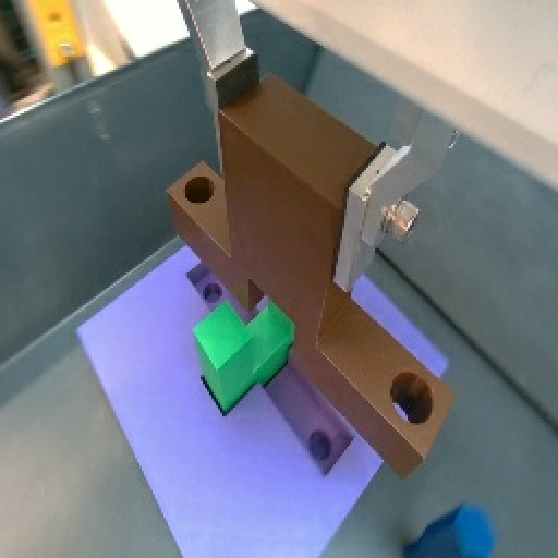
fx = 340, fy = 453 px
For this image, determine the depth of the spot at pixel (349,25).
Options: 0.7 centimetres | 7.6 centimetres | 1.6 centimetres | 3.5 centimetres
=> 7.6 centimetres
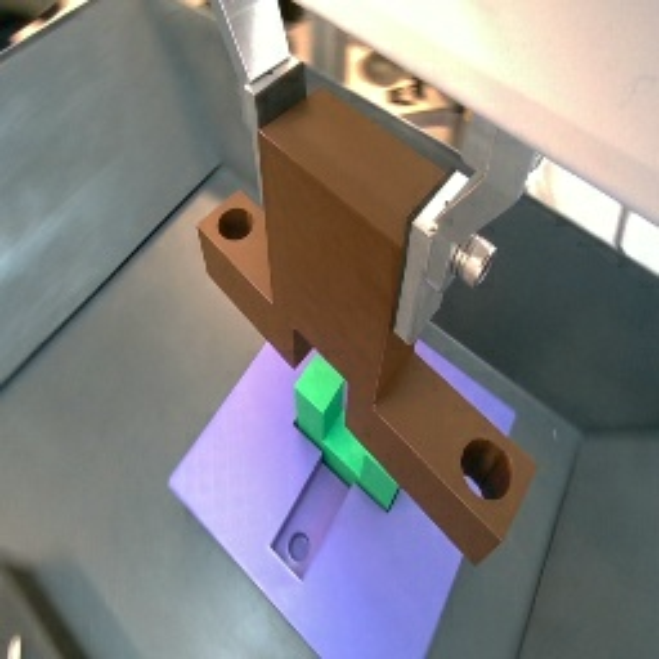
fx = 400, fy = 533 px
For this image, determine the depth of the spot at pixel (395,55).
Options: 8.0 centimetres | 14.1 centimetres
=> 8.0 centimetres
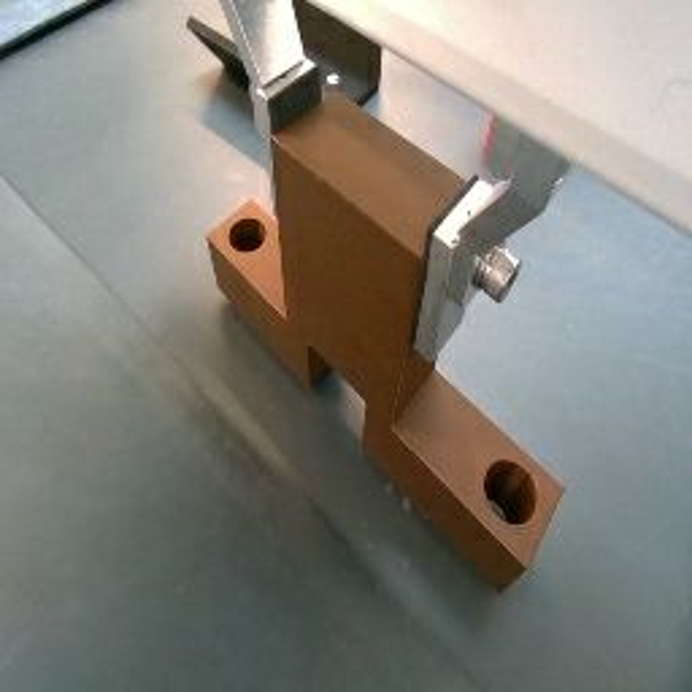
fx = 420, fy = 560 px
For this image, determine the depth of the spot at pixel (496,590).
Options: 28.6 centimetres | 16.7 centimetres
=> 16.7 centimetres
